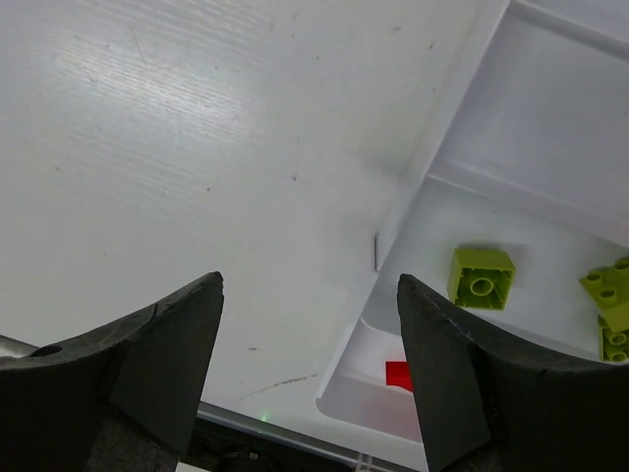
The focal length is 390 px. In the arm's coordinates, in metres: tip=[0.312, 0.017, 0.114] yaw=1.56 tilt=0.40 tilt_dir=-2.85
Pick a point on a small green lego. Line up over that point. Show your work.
Small green lego: pixel (482, 272)
Going straight down, the gripper lands at: (336, 185)
Offset right in the picture ≈ 0.089 m
Offset up in the picture ≈ -0.042 m
Picture right, in the arm's axes = (cos(yaw), sin(yaw)) = (cos(1.56), sin(1.56)) = (0.011, 1.000)
Picture up, in the arm's axes = (-sin(yaw), cos(yaw)) = (-1.000, 0.011)
Move = offset right × picture right + offset up × picture up = 0.089 × (0.011, 1.000) + (-0.042) × (-1.000, 0.011) = (0.043, 0.089) m
New position = tip + move = (0.312, 0.017) + (0.043, 0.089) = (0.355, 0.106) m
Distance to move = √(0.043² + 0.089²) = 0.099 m
Lined up already (within 0.02 m)? 0.099 ≥ 0.02, so no
